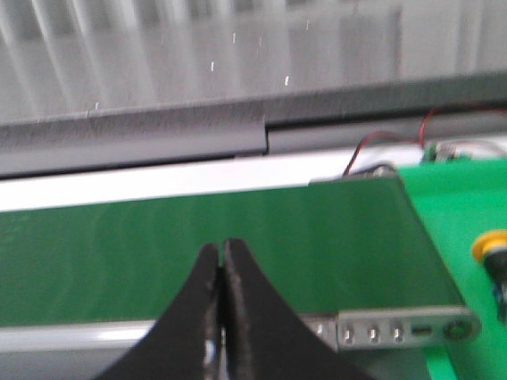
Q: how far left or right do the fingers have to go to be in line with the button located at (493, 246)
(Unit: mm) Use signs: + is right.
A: +197
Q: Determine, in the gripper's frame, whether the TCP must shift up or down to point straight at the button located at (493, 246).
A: down
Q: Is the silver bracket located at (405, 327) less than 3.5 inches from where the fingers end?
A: no
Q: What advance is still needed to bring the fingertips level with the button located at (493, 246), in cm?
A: 17.6
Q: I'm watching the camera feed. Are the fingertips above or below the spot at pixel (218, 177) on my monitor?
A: below
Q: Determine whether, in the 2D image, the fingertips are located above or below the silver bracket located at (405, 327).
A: above
